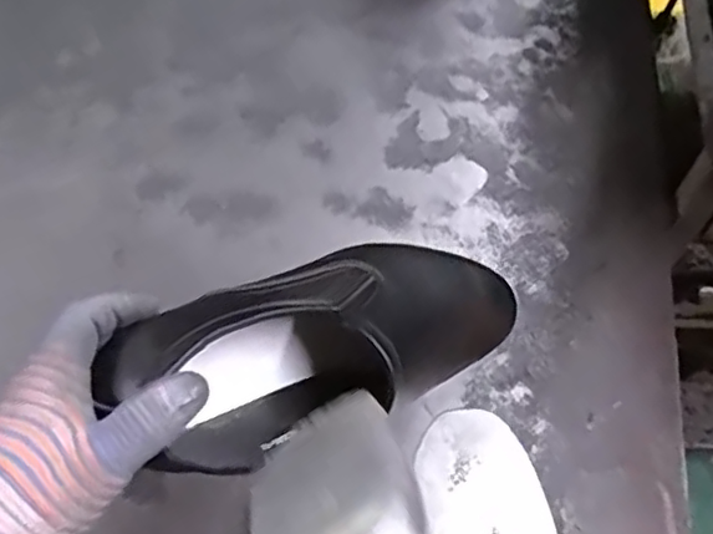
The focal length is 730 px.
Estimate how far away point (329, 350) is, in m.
0.40
